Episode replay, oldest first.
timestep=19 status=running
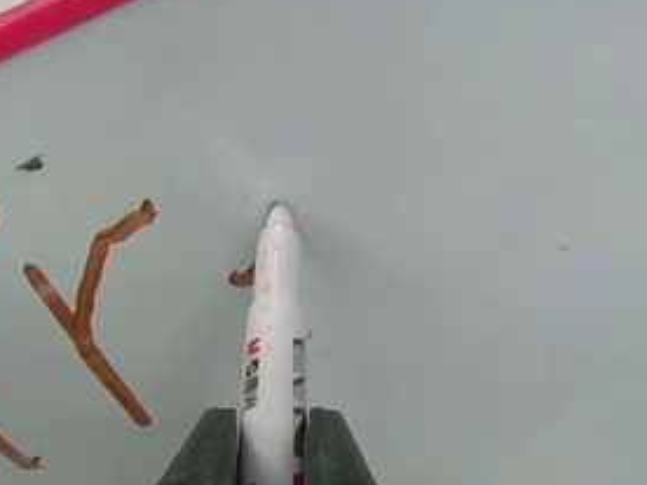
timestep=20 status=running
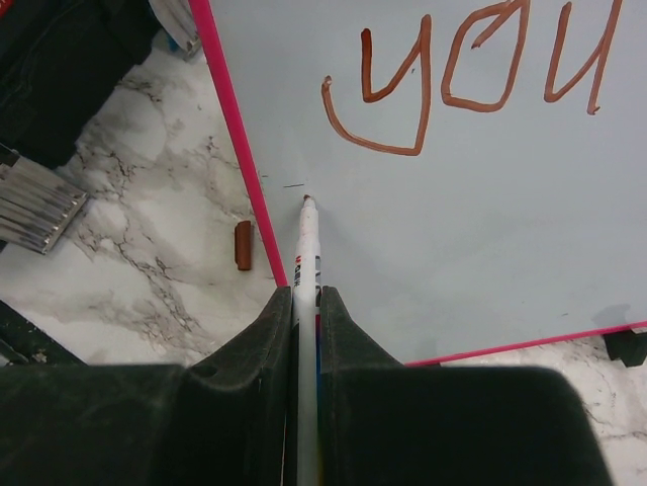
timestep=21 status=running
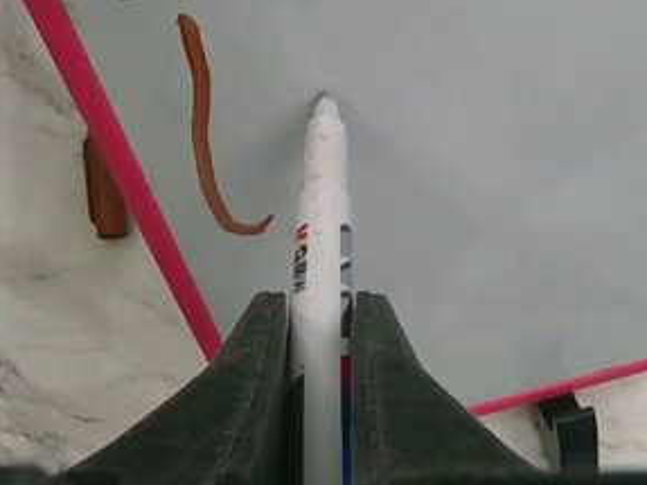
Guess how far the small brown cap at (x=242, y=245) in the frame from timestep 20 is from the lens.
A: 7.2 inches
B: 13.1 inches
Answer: B
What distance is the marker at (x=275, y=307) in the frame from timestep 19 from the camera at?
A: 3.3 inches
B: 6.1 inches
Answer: B
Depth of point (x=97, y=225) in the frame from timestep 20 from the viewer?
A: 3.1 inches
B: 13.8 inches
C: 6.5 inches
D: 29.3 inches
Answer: B
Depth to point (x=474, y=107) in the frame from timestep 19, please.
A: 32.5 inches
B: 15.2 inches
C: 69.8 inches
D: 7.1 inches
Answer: D
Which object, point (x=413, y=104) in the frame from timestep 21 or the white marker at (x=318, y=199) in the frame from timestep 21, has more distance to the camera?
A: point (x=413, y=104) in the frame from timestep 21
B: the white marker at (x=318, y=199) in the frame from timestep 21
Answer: A
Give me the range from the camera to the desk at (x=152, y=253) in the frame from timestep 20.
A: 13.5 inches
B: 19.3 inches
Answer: A
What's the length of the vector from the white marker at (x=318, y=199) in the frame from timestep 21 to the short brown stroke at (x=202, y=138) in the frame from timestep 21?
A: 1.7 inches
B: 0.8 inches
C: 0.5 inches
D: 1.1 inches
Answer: A
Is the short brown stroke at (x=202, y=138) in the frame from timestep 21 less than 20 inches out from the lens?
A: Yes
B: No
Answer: A
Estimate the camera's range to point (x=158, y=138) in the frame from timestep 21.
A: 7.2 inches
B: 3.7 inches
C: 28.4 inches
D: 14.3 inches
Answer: A
